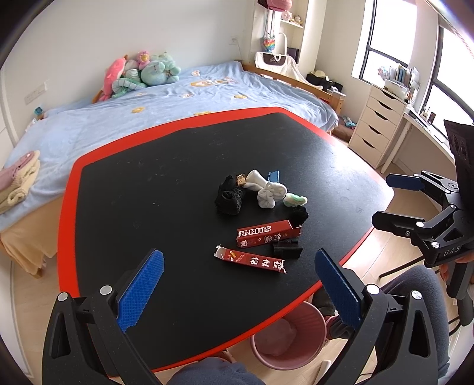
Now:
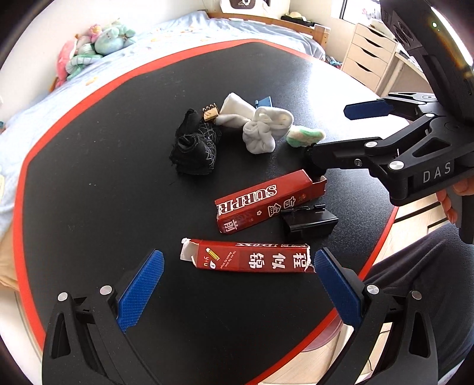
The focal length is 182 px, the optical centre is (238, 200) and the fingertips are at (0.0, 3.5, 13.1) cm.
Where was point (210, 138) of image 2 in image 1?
[239, 195]
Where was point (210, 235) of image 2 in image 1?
[232, 247]
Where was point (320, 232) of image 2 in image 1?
[293, 255]
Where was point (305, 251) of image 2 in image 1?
[280, 261]
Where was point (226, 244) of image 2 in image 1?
[240, 251]
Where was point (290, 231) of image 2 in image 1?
[274, 250]
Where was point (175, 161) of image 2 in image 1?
[217, 204]
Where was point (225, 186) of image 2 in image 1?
[244, 222]
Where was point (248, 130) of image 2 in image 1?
[261, 194]
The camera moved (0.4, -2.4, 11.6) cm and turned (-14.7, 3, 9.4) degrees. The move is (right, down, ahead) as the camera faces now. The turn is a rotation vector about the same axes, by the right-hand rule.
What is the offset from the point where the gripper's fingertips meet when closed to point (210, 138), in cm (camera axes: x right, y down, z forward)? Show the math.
In image 1: (239, 195)
Lens distortion: too large to triangulate
Depth ≈ 14.6 cm
Right of the camera ≈ -2.4 cm
Down from the camera ≈ -5.2 cm
Offset = (right, down, depth) - fingertips = (-2.4, -5.2, 14.6) - (0.0, 3.5, 13.1) = (-2.4, -8.7, 1.5) cm
Would the fingertips close on that exact spot? no
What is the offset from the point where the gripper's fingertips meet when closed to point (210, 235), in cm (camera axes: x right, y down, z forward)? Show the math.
In image 1: (232, 247)
Lens distortion: small
Without the rotation = (232, 247) rotated by (14.7, -3, -9.4) degrees = (227, 201)
Shift in y = 201 - 235 = -34 px
Pixels from centre = 201 - 200 = 1 px
Depth = (focal length · move down - pixels from centre · move ahead) / shift = (182 · (-2.4) - 1 · 11.6) / (-34) = (-436.8 - 11.6) / (-34) = -448.4 / (-34) = 13.2 cm
Right of the camera = (x - centre x) · depth / focal length = (210 - 238) · 13.2 / 182 = -2.0 cm
Down from the camera = (y - centre y) · depth / focal length = (235 - 200) · 13.2 / 182 = 2.5 cm
Offset = (right, down, depth) - fingertips = (-2.0, 2.5, 13.2) - (0.0, 3.5, 13.1) = (-2.0, -1.0, 0.1) cm
Would the fingertips close on that exact spot? maybe
